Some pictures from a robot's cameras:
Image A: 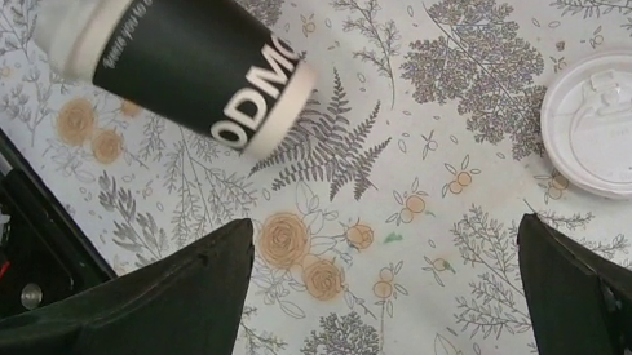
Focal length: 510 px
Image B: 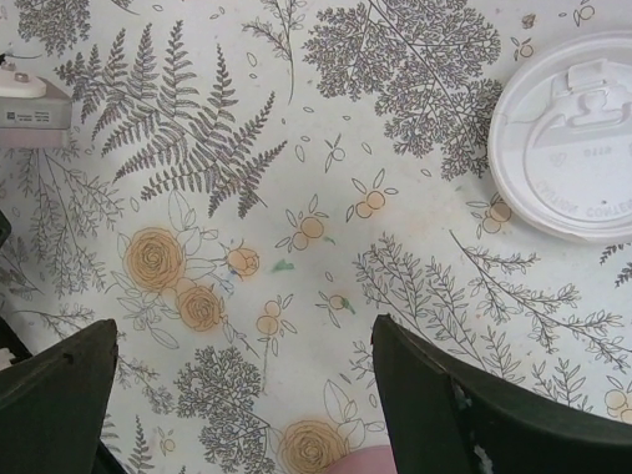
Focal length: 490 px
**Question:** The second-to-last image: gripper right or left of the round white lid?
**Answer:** left

